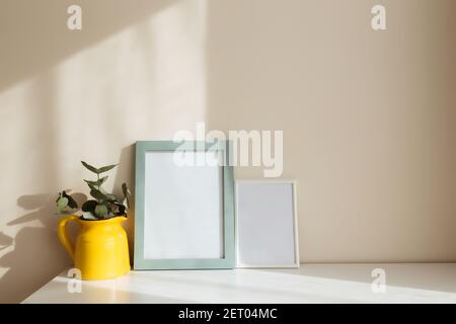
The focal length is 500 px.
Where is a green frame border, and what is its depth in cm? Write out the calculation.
Pixel: (226, 209)
Edge pixels: (177, 142), (190, 268)
Size in the image = sqrt((190 - 177)**2 + (268 - 142)**2) = 127 px
True size ~ 33.1 cm
Distance from the camera = focal length * true size / size in the image = 500 * 33.1 / 127 = 130.3 cm
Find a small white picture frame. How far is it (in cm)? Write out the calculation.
Pixel: (267, 224)
Edge pixels: (264, 180), (268, 267)
Size in the image = sqrt((268 - 264)**2 + (267 - 180)**2) = 87 px
True size ~ 23.0 cm
Distance from the camera = focal length * true size / size in the image = 500 * 23.0 / 87 = 132.2 cm
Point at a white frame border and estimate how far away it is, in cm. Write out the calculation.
Pixel: (294, 224)
Edge pixels: (267, 179), (269, 267)
Size in the image = sqrt((269 - 267)**2 + (267 - 179)**2) = 88 px
True size ~ 23.5 cm
Distance from the camera = focal length * true size / size in the image = 500 * 23.5 / 88 = 133.5 cm
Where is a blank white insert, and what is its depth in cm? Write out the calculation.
Pixel: (182, 208)
Edge pixels: (184, 258), (186, 153)
Size in the image = sqrt((186 - 184)**2 + (258 - 153)**2) = 105 px
True size ~ 27.7 cm
Distance from the camera = focal length * true size / size in the image = 500 * 27.7 / 105 = 131.9 cm
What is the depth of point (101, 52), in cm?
135.0
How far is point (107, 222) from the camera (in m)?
1.245
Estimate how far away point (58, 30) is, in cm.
135.1
